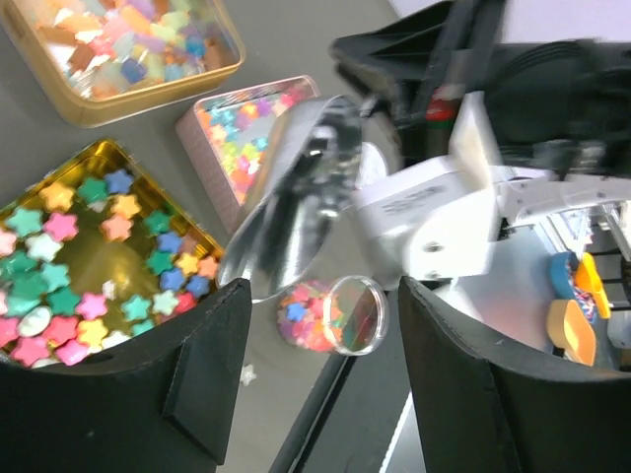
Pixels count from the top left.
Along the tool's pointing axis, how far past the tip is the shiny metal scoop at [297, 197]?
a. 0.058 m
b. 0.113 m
a

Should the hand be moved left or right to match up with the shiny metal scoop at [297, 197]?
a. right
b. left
b

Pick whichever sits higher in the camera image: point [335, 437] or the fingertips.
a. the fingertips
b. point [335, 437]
a

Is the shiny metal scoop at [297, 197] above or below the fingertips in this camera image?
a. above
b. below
a

